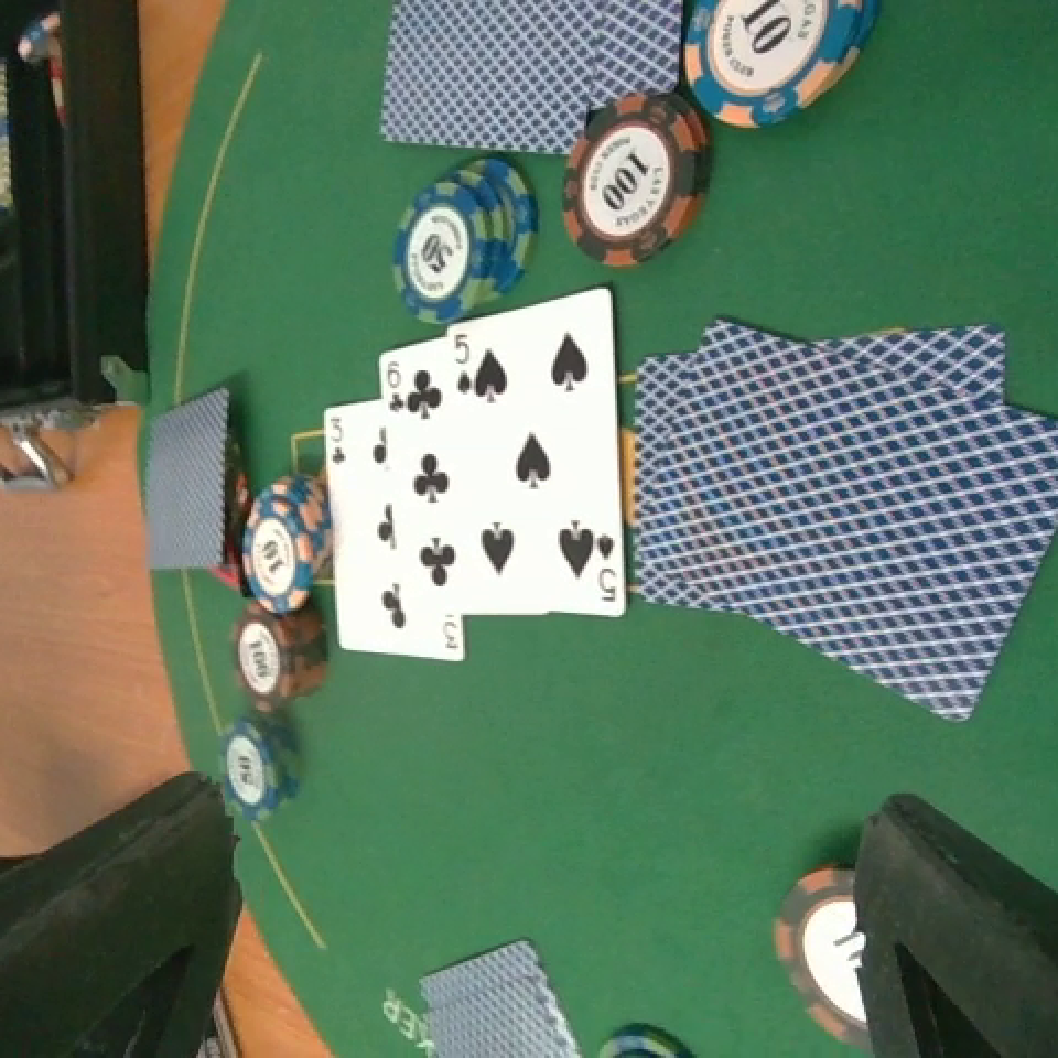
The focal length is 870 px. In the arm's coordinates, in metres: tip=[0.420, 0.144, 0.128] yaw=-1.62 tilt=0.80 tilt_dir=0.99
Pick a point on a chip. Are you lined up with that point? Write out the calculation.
Chip: pixel (633, 192)
Going straight down, the gripper lands at: (912, 662)
Gap right in the picture ≈ -0.067 m
Gap up in the picture ≈ 0.106 m
Picture right, in the arm's axes = (cos(yaw), sin(yaw)) = (cos(-1.62), sin(-1.62)) = (-0.049, -0.999)
Picture up, in the arm's axes = (-sin(yaw), cos(yaw)) = (0.999, -0.049)
Move = gap right × picture right + gap up × picture up = -0.067 × (-0.049, -0.999) + 0.106 × (0.999, -0.049) = (0.109, 0.062) m
New position = tip + move = (0.420, 0.144) + (0.109, 0.062) = (0.529, 0.206) m
Length of the move = √(0.109² + 0.062²) = 0.125 m
Lined up (within 0.02 m)? 0.125 ≥ 0.02, so no
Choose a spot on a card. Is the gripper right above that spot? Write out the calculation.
Card: pixel (382, 616)
Going straight down, the gripper lands at: (912, 662)
Gap right in the picture ≈ -0.174 m
Gap up in the picture ≈ -0.012 m (measured parallel to the ground, though from here the point appears above the landing spot)
Picture right, in the arm's axes = (cos(yaw), sin(yaw)) = (cos(-1.62), sin(-1.62)) = (-0.049, -0.999)
Picture up, in the arm's axes = (-sin(yaw), cos(yaw)) = (0.999, -0.049)
Move = gap right × picture right + gap up × picture up = -0.174 × (-0.049, -0.999) + (-0.012) × (0.999, -0.049) = (-0.003, 0.174) m
New position = tip + move = (0.420, 0.144) + (-0.003, 0.174) = (0.417, 0.318) m
Length of the move = √((-0.003)² + 0.174²) = 0.174 m
Lined up (within 0.02 m)? 0.174 ≥ 0.02, so no
